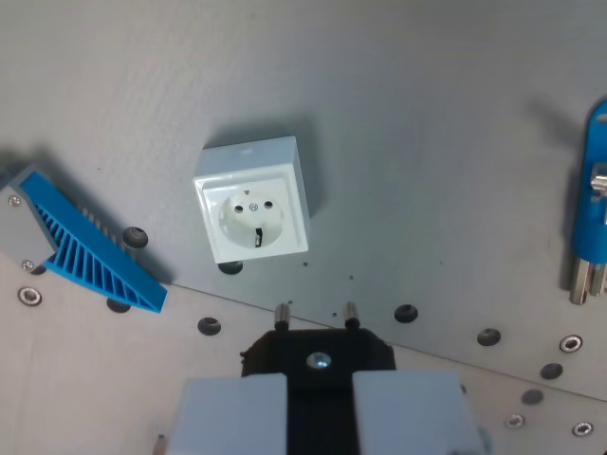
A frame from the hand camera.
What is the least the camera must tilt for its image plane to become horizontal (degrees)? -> 29 deg
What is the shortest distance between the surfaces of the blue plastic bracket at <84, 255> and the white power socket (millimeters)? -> 66 millimetres
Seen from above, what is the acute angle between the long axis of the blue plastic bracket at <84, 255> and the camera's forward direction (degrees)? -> 42 deg
